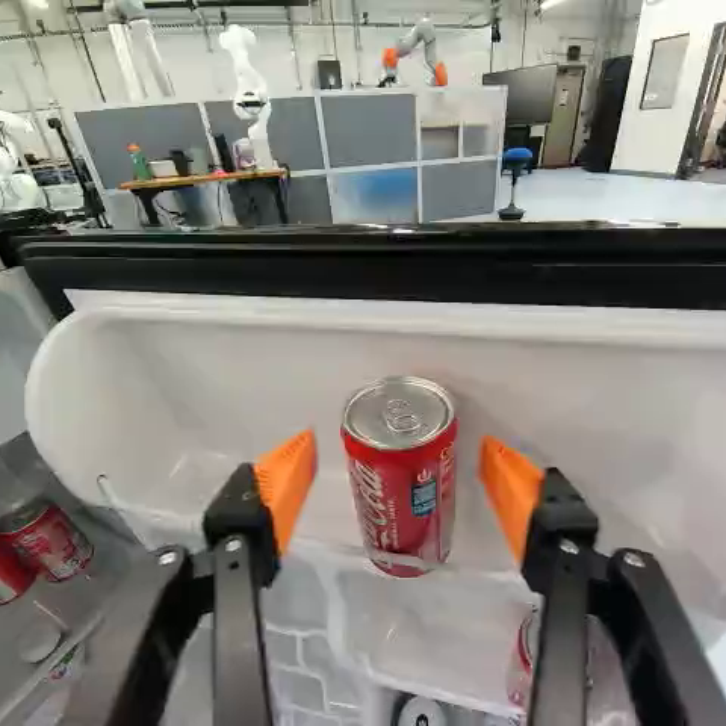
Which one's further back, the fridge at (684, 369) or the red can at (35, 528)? The red can.
